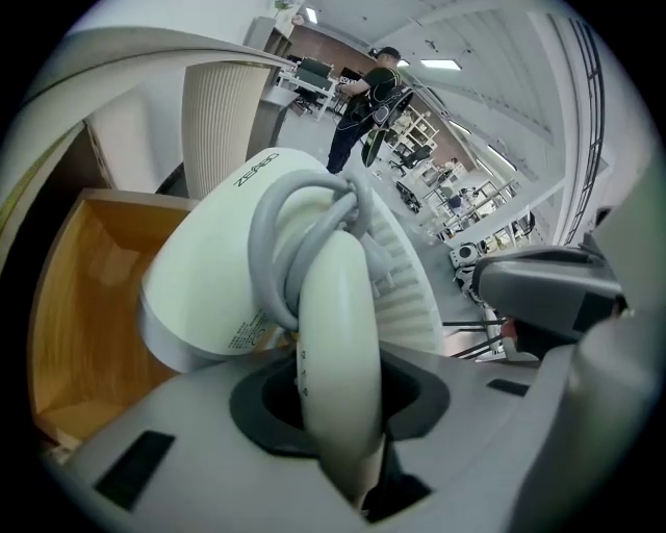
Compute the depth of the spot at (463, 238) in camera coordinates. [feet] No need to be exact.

7

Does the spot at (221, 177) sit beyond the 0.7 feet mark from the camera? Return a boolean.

True

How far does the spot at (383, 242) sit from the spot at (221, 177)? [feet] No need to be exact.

2

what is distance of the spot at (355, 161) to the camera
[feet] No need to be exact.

8

